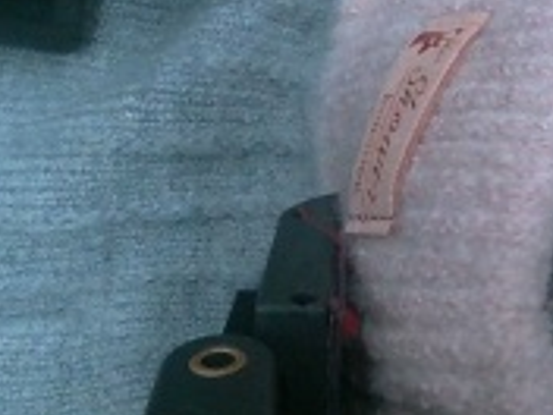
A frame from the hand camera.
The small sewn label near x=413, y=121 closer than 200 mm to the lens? yes
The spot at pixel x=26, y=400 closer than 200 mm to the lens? yes
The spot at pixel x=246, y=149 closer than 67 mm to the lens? no
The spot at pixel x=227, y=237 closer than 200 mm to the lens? yes
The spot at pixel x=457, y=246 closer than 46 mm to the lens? no
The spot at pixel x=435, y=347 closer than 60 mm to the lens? no
